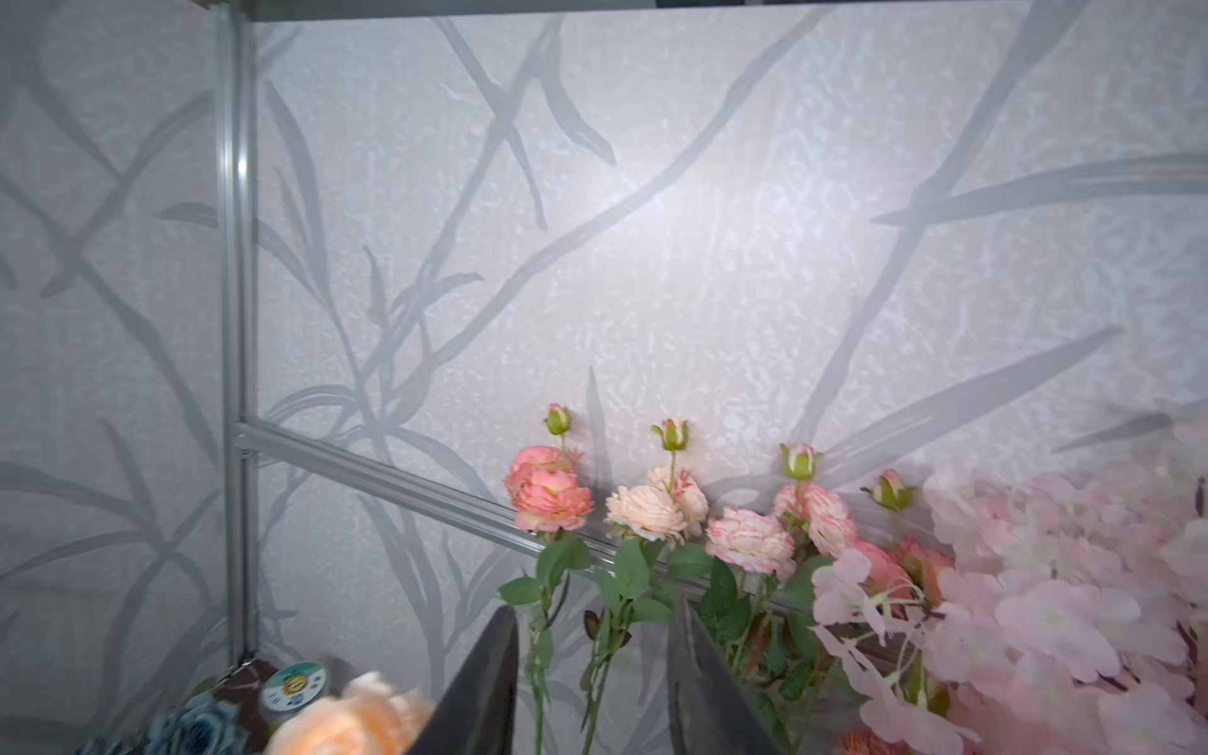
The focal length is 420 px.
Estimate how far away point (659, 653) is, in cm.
53.2
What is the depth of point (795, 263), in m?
0.42
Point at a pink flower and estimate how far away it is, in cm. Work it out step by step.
Location: (749, 538)
Edge pixels: (707, 528), (792, 553)
Span in pixels = sqrt((792 - 707)^2 + (553 - 528)^2) = 89 px
Real span ≈ 7.3 cm
Depth = focal length * real span / span in pixels = 420 * 7.3 / 89 = 34.4 cm
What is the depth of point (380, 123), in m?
0.55
